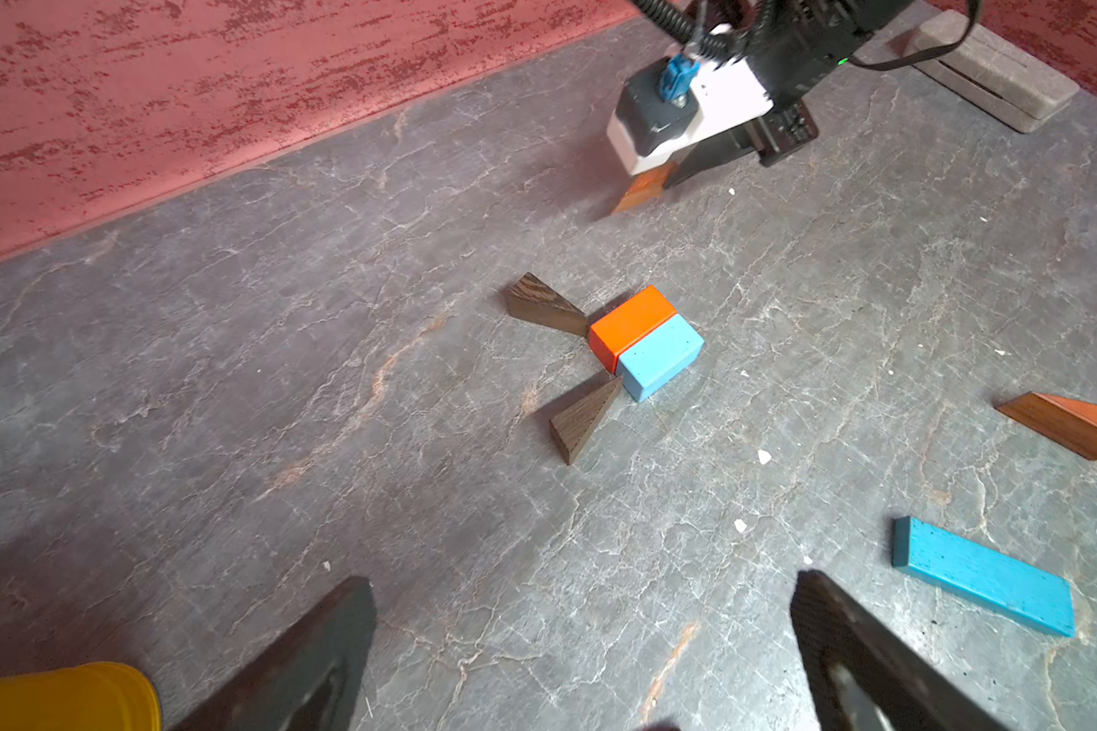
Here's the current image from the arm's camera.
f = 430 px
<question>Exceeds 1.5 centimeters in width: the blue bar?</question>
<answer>yes</answer>
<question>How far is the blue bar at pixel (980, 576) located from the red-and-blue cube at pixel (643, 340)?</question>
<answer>around 24.0 centimeters</answer>
